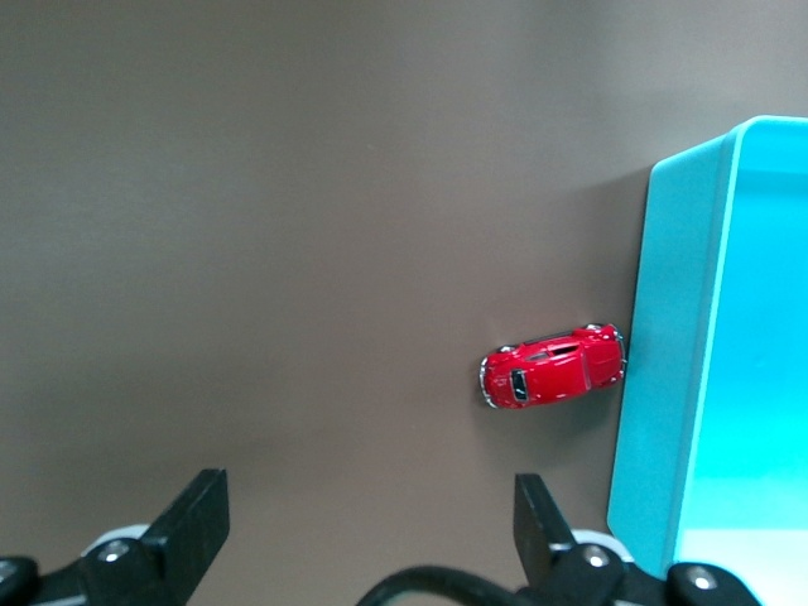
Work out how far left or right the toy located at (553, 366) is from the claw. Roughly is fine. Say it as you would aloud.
Ten centimetres right.
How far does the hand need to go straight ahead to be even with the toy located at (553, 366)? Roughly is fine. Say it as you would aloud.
Fourteen centimetres.
